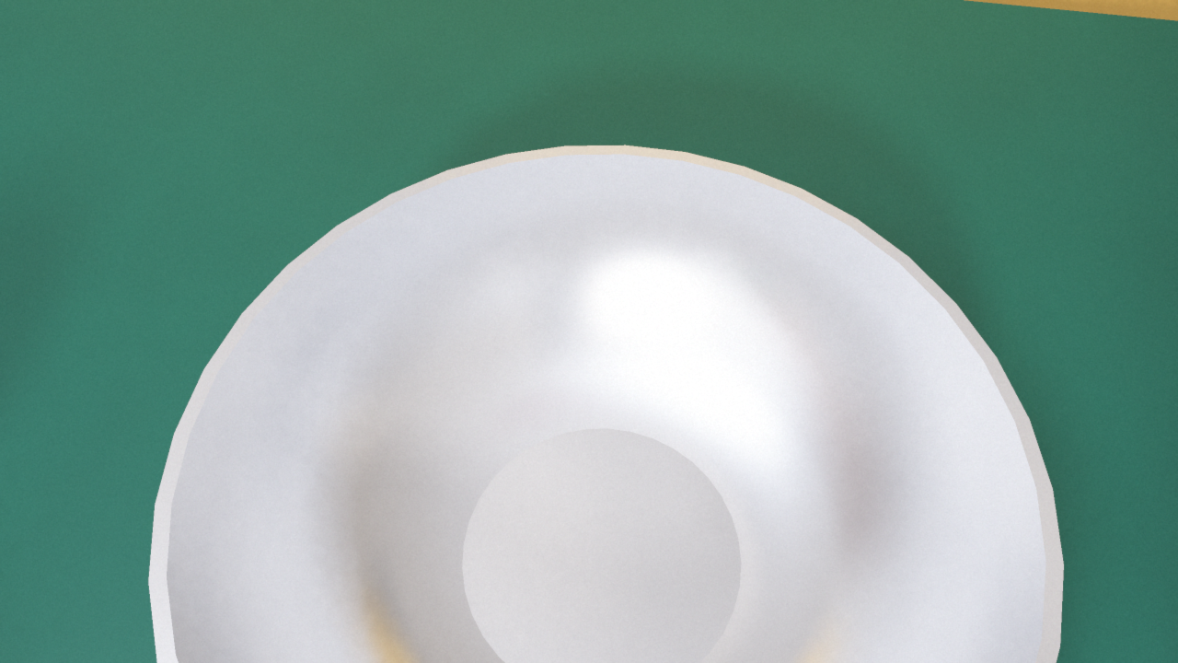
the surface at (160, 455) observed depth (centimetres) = 22
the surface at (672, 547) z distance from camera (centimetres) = 21
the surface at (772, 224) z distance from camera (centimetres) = 21
